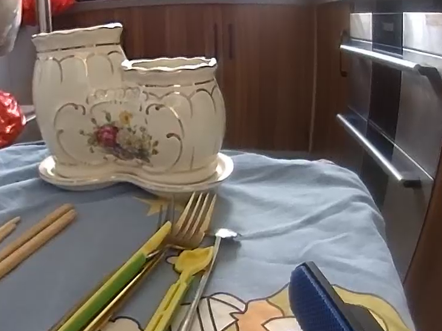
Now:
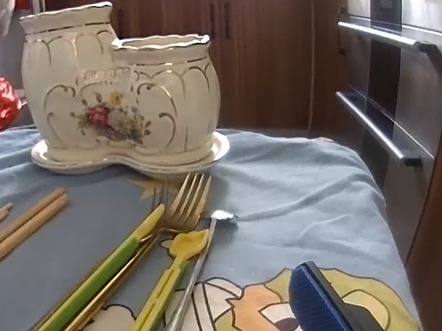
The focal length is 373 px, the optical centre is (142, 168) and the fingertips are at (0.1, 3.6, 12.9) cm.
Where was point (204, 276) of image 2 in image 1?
[209, 291]
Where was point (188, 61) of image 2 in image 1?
[196, 83]
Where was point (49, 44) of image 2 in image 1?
[61, 63]
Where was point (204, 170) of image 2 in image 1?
[208, 190]
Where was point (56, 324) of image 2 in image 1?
out of view
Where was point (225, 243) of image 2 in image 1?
[229, 260]
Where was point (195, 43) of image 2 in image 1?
[202, 65]
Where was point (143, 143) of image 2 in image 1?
[150, 162]
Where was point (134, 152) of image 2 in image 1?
[141, 171]
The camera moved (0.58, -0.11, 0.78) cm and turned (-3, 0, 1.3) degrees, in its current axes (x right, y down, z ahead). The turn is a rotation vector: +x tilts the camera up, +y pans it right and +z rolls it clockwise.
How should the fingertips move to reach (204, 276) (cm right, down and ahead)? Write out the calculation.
Match in image 1: (209, 291)
Lens distortion: small
Without the rotation = (209, 291) rotated by (3, 0, -1.3) degrees = (210, 268)
Disparity in y = 268 − 276 = -8 px, too small to triangulate
Depth ≈ 20.7 cm
Right of the camera ≈ 3.6 cm
Down from the camera ≈ 6.3 cm
From the fingertips = (right, down, depth) − fingertips = (3.6, 6.3, 20.7) − (0.1, 3.6, 12.9) = (3.5, 2.7, 7.8) cm
Between the fingers? no
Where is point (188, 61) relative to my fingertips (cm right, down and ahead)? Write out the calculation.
Match in image 1: (196, 83)
Lens distortion: small
Without the rotation = (196, 83) rotated by (3, 0, -1.3) degrees = (195, 61)
Disparity in x = 195 − 188 = 7 px, too small to triangulate
Depth ≈ 27.2 cm
Right of the camera ≈ 3.5 cm
Down from the camera ≈ -8.0 cm
From the fingertips = (right, down, depth) − fingertips = (3.5, -8.0, 27.2) − (0.1, 3.6, 12.9) = (3.4, -11.6, 14.3) cm
Between the fingers? no
